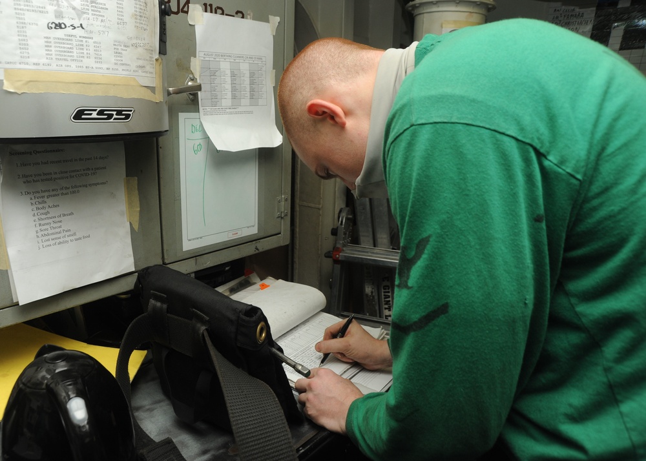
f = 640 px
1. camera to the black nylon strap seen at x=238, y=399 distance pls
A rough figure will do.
38in
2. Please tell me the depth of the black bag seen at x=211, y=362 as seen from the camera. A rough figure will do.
41in
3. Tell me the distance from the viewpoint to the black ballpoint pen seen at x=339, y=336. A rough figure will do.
50in
